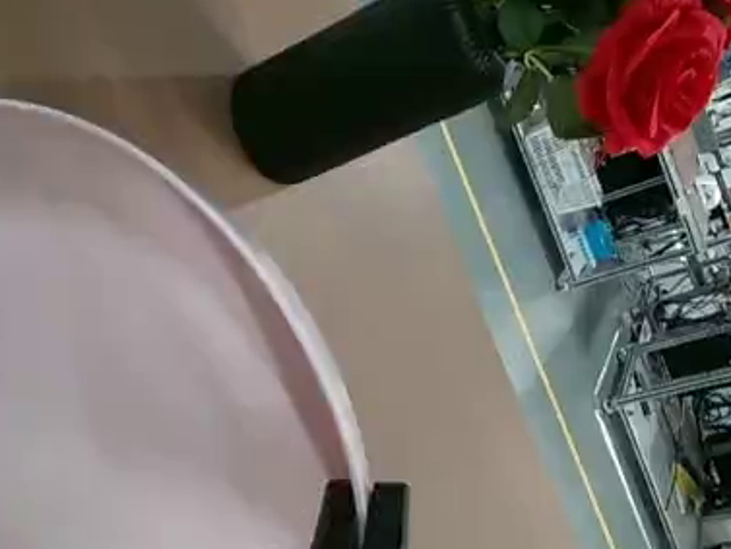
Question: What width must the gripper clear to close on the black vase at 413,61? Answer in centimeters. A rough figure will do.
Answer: That'd be about 9 cm.

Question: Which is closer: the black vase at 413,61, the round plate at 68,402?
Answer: The round plate.

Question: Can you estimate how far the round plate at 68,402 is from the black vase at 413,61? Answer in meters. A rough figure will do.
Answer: 0.36 m

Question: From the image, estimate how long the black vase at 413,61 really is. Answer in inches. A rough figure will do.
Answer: That's around 8 in.

